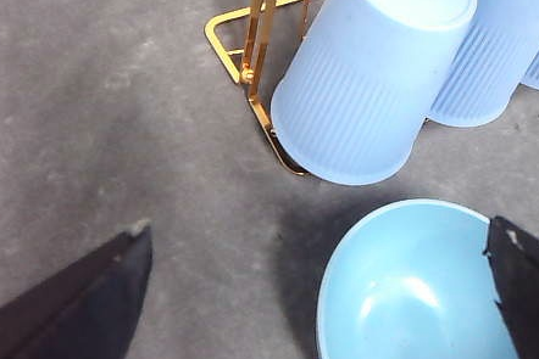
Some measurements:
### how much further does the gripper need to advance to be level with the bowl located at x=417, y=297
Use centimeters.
14.1 centimeters forward.

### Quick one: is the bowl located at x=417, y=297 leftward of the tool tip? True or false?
False

